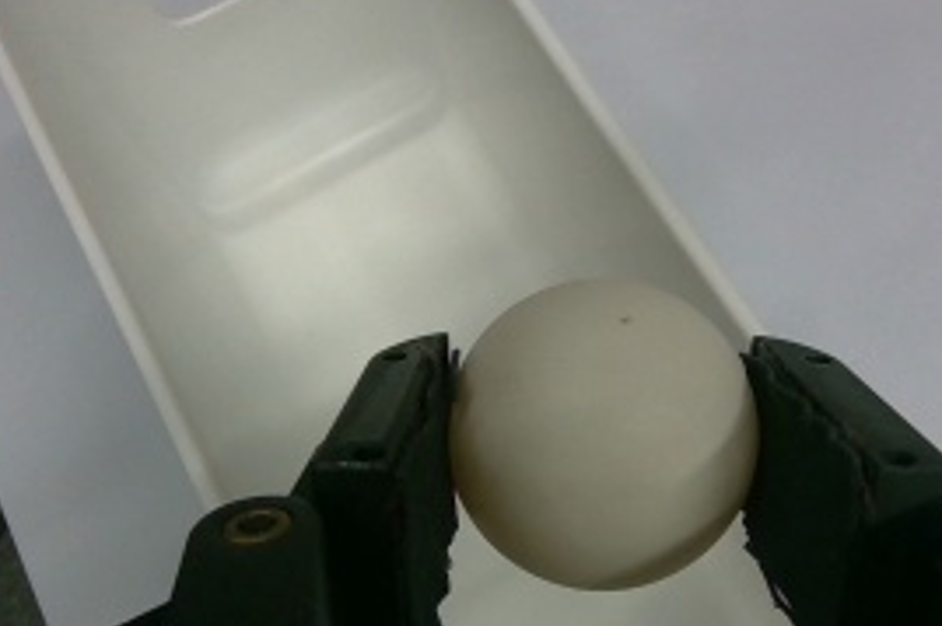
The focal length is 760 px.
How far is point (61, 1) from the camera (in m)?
0.176
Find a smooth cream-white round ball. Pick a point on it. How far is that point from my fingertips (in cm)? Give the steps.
Where the fingertips would meet: pixel (593, 425), depth ≈ 11.4 cm
Smooth cream-white round ball: pixel (604, 473), depth ≈ 8.4 cm
Ahead = object depth - fingertip depth = 8.4 - 11.4 = -3.0 cm
Right of the fingertips ≈ -0.1 cm
Down from the fingertips ≈ 0.4 cm
Distance = √(ahead² + right² + down²) = √((-3.0)² + (-0.1)² + 0.4²) = 3.0 cm
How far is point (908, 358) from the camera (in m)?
0.218
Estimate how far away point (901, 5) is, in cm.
25.0
